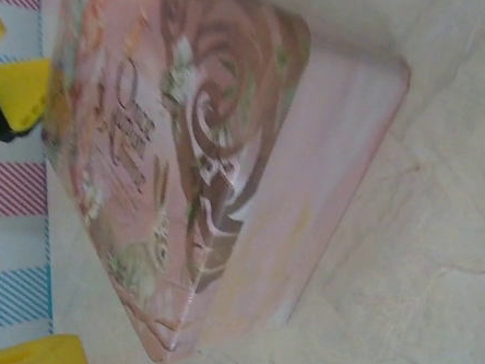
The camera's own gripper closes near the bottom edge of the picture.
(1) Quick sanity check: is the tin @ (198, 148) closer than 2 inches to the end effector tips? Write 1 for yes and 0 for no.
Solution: 0
